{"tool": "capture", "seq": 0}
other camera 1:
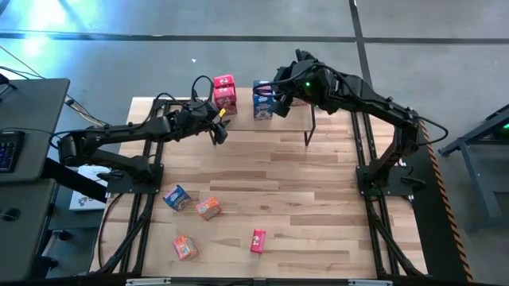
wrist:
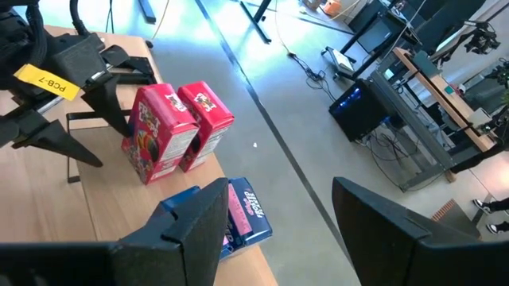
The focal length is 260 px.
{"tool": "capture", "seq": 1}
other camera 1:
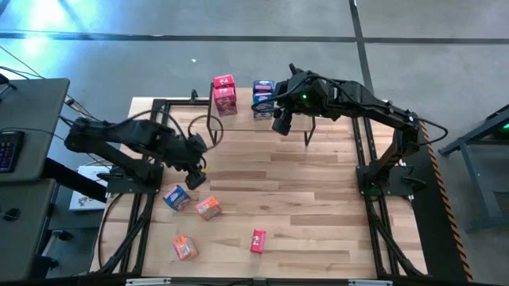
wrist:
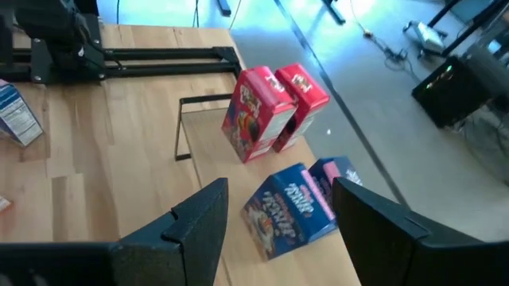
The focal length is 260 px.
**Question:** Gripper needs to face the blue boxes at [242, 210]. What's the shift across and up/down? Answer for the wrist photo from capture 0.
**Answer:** Left 29 mm / down 103 mm

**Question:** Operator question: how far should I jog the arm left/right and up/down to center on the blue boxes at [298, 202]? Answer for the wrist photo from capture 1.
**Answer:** Right 26 mm / down 80 mm

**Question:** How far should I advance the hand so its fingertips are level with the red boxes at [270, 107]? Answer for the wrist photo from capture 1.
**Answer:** 198 mm

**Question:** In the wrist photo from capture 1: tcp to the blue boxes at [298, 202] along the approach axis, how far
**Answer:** 110 mm

